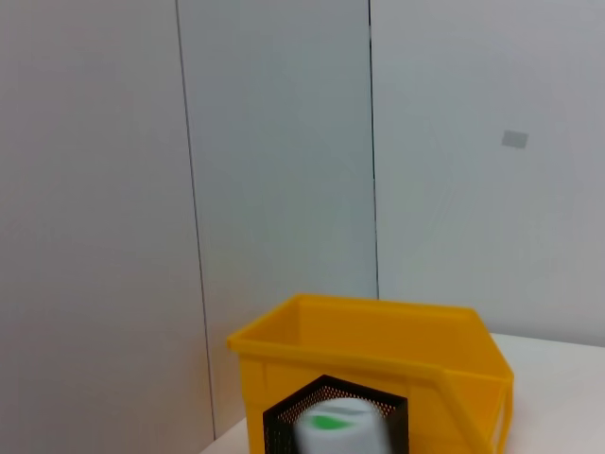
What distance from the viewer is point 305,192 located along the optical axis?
0.714m

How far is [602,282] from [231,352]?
1.651ft

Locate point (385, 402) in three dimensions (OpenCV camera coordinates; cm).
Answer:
(6.3, 12.2, 40.9)

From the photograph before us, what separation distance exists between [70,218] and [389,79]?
567 millimetres

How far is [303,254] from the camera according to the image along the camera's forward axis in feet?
2.349

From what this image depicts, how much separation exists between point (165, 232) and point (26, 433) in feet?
0.619

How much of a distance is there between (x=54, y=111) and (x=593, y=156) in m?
0.645

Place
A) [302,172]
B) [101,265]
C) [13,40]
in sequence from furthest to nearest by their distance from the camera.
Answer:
1. [302,172]
2. [101,265]
3. [13,40]

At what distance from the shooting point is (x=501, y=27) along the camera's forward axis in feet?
2.525

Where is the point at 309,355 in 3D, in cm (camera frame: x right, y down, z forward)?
(1.1, 10.2, 46.6)

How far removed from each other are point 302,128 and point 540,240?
36.6cm

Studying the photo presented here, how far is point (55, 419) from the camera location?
1.374 ft

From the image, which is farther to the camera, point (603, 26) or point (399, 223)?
point (399, 223)

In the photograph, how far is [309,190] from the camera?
723mm

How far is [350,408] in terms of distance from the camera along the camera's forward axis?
0.393 meters

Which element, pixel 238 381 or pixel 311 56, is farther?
pixel 311 56

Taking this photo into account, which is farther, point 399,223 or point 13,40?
point 399,223

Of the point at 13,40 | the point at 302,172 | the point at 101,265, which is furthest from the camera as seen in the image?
the point at 302,172

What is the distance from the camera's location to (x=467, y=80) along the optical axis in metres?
0.802

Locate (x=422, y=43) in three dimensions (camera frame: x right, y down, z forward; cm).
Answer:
(17.8, -26.4, 82.2)

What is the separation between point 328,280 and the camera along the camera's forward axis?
0.773m

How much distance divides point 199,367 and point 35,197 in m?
0.234

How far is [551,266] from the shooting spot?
2.597 ft
